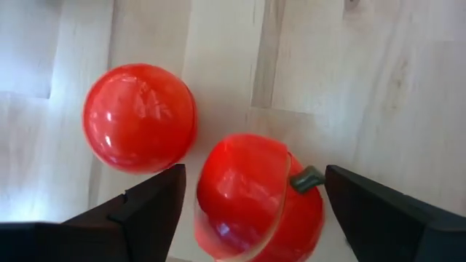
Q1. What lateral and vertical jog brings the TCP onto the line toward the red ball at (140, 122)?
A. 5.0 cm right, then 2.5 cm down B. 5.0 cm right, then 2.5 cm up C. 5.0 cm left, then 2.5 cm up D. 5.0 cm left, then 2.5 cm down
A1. C

